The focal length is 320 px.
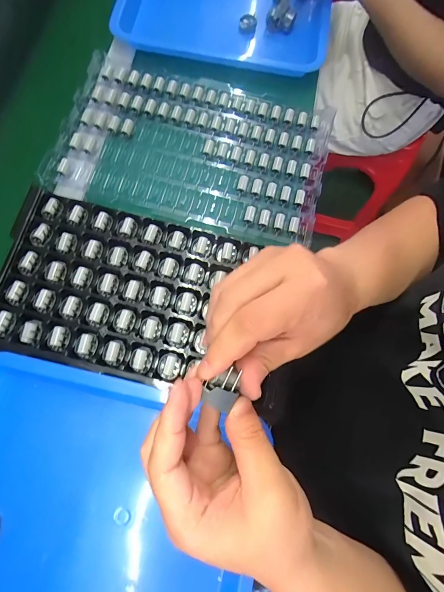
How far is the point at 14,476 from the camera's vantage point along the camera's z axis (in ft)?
1.21

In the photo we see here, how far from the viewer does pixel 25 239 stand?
15.29 inches

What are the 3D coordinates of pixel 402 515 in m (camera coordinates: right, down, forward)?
(0.140, 0.170, 0.260)

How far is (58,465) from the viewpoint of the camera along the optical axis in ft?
1.28

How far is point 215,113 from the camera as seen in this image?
46.1cm

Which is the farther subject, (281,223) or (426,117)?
(426,117)

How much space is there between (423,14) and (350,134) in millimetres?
232

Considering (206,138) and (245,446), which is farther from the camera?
(206,138)

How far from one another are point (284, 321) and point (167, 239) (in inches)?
10.17

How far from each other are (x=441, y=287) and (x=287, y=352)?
0.17m

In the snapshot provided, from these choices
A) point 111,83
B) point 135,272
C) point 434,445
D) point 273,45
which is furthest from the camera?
point 273,45

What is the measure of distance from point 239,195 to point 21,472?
1.399 ft

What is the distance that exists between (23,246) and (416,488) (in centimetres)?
45.5

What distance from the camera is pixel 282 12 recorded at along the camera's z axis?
0.51m

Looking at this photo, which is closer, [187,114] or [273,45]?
[187,114]

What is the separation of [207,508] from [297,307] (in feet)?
0.41

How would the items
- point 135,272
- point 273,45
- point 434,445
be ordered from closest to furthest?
1. point 434,445
2. point 135,272
3. point 273,45

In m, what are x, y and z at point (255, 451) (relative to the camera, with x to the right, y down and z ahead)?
(0.020, 0.094, 0.198)

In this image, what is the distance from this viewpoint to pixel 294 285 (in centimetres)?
19.2

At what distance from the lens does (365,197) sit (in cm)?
113.0

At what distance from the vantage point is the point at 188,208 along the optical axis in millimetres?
428

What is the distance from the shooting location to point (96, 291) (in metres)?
0.39

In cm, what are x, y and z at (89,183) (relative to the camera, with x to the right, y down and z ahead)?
(-17.8, -15.1, 42.3)
